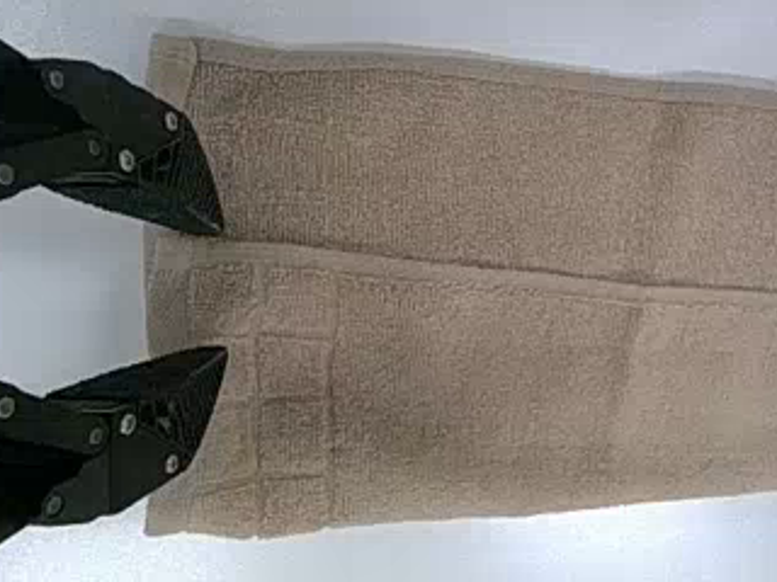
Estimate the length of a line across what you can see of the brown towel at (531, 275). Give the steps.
Real size ~ 21.5 cm
Edge pixels: (531, 66), (531, 512)
Size in the image = 512 - 66 = 446 px
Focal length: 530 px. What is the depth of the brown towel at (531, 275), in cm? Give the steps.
Distance from the camera = focal length * real size / size in the image = 530 * 21.5 / 446 = 25.5 cm
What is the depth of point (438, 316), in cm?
23.3
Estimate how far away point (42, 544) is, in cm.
22.1
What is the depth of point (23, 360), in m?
0.205
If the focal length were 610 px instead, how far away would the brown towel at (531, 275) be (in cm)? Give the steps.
Distance from the camera = focal length * real size / size in the image = 610 * 21.5 / 446 = 29.4 cm
